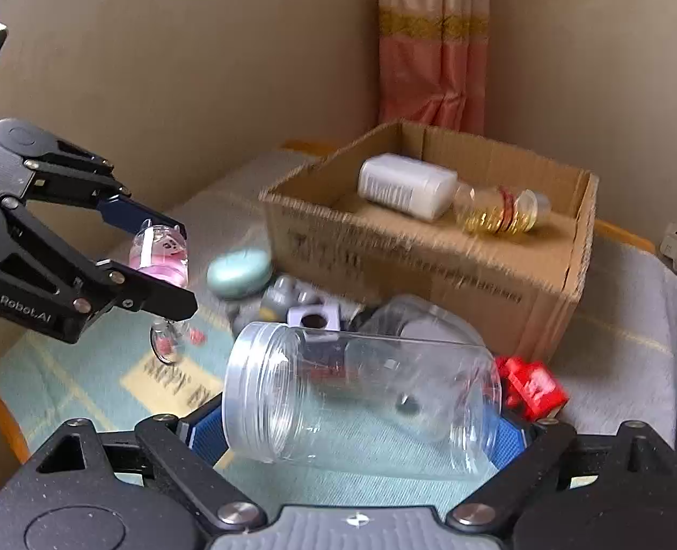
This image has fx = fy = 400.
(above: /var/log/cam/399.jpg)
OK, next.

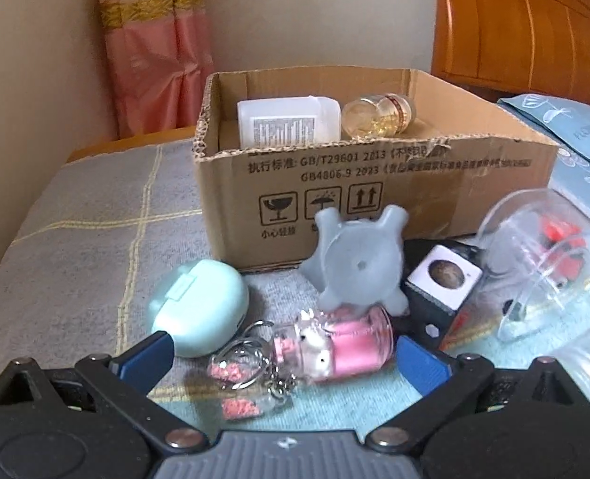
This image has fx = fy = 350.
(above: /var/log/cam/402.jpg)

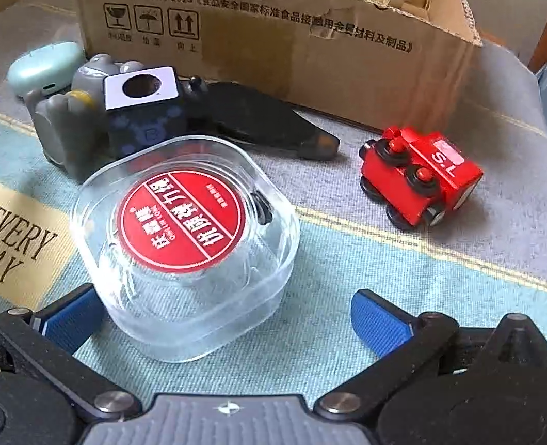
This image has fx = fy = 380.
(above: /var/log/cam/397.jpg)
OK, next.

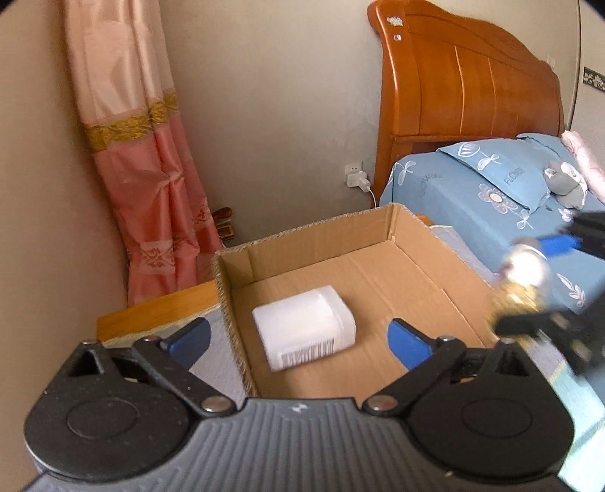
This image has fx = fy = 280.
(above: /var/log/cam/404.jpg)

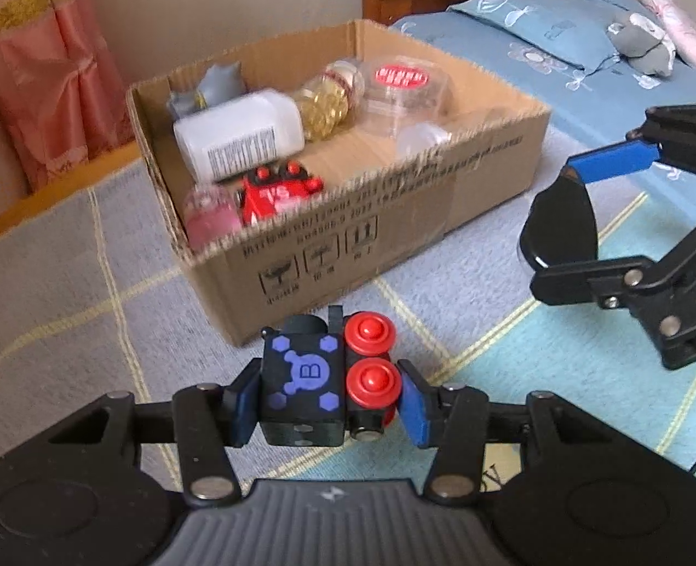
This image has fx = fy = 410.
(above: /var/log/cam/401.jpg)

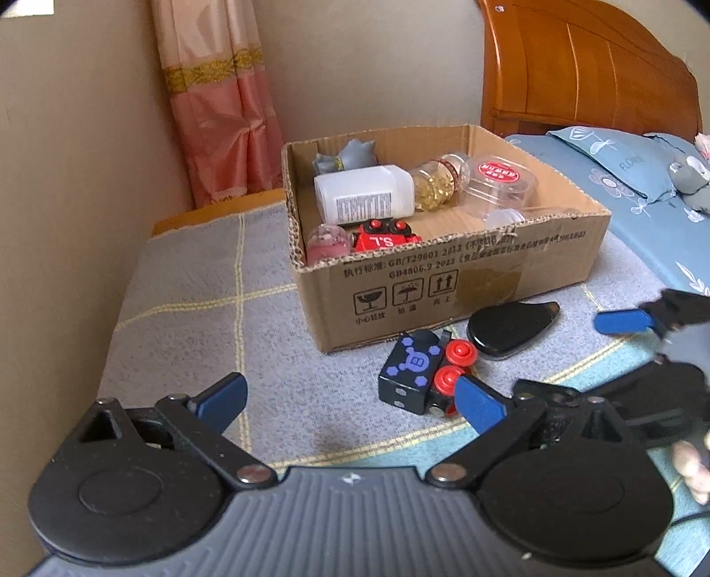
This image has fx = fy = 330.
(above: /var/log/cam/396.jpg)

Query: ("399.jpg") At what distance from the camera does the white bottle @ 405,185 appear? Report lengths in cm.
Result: Roughly 37.2cm
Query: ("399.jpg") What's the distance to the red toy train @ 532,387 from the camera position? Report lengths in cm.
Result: Roughly 22.5cm
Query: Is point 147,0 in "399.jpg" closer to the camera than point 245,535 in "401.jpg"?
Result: No
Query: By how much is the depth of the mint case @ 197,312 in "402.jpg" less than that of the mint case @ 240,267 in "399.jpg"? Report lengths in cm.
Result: 18.0cm
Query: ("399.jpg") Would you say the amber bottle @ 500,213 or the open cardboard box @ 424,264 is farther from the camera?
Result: The amber bottle
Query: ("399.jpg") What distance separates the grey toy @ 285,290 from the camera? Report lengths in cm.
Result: Roughly 28.4cm
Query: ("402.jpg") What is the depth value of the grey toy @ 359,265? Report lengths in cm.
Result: Roughly 13.3cm
